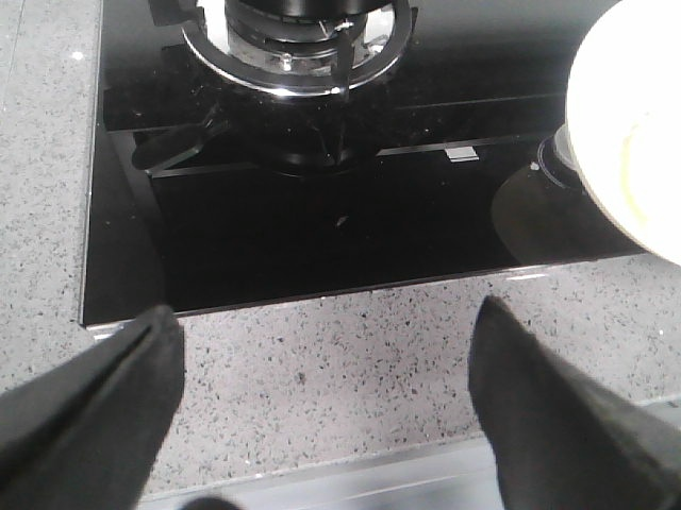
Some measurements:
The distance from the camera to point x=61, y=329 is 10.7 inches.
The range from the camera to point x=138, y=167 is 12.9 inches.
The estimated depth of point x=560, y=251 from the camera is 12.6 inches.
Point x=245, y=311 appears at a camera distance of 11.2 inches.
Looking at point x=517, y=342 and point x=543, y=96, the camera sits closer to point x=517, y=342.
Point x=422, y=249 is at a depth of 12.3 inches.
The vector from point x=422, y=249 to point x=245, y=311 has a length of 4.3 inches.
